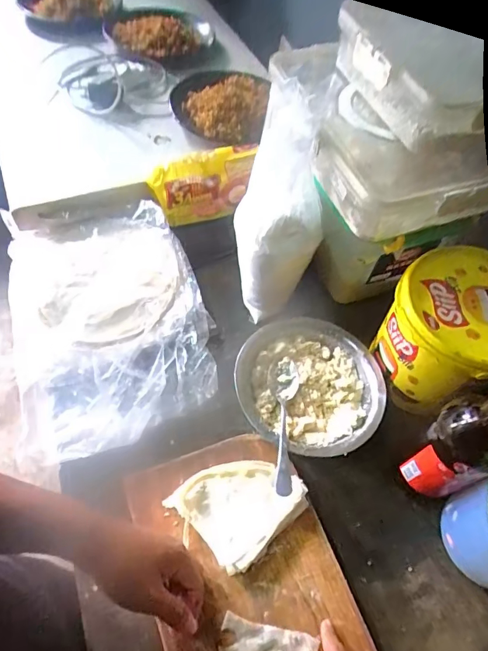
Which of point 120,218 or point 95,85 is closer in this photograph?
point 120,218

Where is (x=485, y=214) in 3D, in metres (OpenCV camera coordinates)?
(0.297, -0.136, 0.535)

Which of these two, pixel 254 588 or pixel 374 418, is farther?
pixel 374 418

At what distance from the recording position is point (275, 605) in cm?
44.3

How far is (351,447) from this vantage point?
50.3cm

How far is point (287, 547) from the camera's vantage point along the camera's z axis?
1.536 ft

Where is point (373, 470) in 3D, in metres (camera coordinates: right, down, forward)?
(0.155, 0.173, 0.521)

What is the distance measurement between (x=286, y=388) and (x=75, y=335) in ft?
0.948

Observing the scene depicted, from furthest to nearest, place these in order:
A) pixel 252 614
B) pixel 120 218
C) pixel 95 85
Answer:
pixel 95 85 → pixel 120 218 → pixel 252 614

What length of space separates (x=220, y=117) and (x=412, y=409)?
1.811ft

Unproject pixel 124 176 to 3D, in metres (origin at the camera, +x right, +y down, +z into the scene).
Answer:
(-0.251, -0.313, 0.918)

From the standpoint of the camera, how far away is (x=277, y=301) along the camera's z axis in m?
0.668

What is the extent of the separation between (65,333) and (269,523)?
355mm

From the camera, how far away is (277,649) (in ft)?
1.388

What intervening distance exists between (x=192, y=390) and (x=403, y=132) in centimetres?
39.5

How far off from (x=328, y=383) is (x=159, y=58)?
0.785 m

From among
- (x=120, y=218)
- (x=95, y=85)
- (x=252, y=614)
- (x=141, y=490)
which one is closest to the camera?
(x=252, y=614)

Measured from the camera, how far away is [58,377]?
0.574m

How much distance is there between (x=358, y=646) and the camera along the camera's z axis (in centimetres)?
42.2

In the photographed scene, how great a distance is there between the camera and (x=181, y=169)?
64.8cm

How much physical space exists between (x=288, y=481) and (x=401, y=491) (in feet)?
0.489

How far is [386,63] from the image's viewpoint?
447 millimetres

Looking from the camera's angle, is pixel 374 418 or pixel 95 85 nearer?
pixel 374 418
